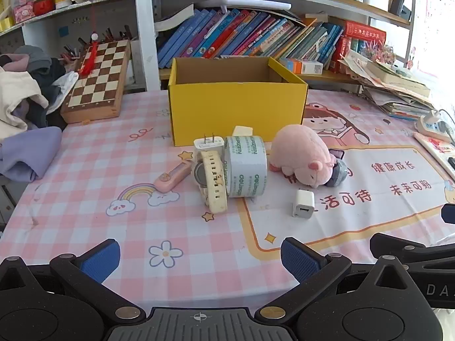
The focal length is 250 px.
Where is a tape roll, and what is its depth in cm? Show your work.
Pixel: (245, 156)
Endpoints: (245, 136), (245, 196)
Apparent size = 196 - 136 = 60 px
Physical size ≈ 7.7 cm
Depth = focal length * physical size / apparent size = 250 * 7.7 / 60 = 32.1 cm
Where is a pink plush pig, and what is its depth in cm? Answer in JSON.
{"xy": [299, 151], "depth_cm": 33.0}
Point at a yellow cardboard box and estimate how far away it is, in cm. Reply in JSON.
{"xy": [214, 96], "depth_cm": 38.5}
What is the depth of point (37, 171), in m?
0.374
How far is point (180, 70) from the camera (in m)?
0.550
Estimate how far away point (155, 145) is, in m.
0.455
